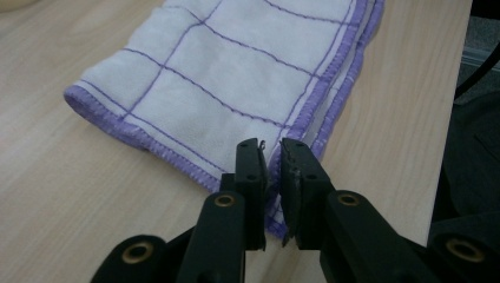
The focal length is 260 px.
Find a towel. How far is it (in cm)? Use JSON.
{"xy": [234, 71], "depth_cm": 16.0}
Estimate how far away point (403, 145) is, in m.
0.13
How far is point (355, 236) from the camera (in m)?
0.06
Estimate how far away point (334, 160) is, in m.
0.13
